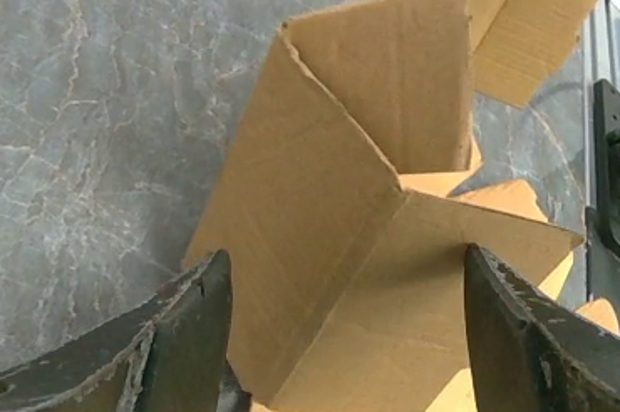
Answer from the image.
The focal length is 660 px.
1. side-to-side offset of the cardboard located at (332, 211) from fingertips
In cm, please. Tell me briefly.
For the cardboard located at (332, 211): 0.3 centimeters to the left.
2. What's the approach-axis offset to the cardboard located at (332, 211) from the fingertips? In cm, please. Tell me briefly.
0.8 centimeters along the approach axis.
